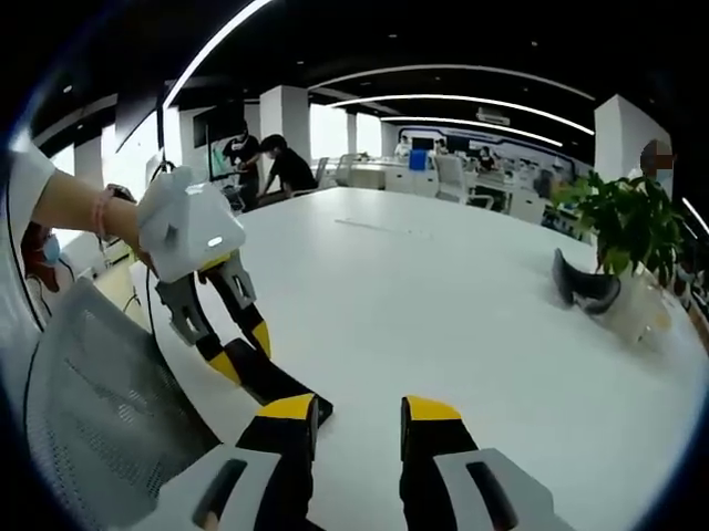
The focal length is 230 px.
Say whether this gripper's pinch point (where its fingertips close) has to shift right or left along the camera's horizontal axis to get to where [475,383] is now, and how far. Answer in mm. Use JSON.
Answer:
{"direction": "right", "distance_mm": 117}

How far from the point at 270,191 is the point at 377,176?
1.355 meters

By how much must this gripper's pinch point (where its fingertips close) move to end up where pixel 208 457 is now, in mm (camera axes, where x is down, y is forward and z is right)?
(1, -80, -59)

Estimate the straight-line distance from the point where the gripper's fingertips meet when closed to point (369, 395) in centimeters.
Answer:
9.9

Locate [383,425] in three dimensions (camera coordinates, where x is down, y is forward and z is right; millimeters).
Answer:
(127, 182, 24)

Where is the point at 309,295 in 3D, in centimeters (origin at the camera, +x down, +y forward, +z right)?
(1.8, 35.6, -7.3)

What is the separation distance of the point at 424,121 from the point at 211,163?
525.6 cm

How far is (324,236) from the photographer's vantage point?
1.907 feet

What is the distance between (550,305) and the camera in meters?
0.316

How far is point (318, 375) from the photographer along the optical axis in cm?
23.1

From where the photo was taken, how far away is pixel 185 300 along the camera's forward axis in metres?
0.162

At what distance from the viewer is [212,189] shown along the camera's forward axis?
0.436 ft

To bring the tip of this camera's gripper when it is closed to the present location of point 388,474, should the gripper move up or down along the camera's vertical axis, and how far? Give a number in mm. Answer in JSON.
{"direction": "down", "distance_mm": 97}

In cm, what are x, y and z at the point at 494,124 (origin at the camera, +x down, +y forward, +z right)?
(-367.1, 372.3, 315.9)

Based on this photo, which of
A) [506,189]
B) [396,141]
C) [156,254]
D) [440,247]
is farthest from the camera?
[396,141]

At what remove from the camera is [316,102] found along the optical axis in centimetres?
374.6

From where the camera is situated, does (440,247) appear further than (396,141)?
No

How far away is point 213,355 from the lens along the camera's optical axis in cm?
18.4

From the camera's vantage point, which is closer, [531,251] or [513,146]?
[531,251]

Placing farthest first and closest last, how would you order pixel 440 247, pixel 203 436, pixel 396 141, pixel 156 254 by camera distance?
pixel 396 141, pixel 440 247, pixel 203 436, pixel 156 254

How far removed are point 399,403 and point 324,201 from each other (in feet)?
2.968

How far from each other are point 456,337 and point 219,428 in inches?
11.42

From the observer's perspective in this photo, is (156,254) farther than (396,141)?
No

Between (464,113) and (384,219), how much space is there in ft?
18.291

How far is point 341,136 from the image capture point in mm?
4555

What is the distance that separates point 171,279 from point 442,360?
271mm

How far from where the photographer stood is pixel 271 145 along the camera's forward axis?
1816 millimetres
